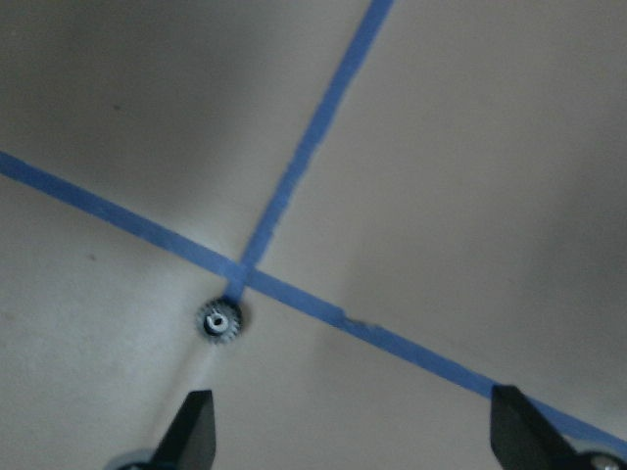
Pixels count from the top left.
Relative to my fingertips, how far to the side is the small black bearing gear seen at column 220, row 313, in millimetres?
59 millimetres to the left to line up with the small black bearing gear seen at column 220, row 313.
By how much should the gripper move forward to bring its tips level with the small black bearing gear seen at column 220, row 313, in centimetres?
Around 7 centimetres to go.
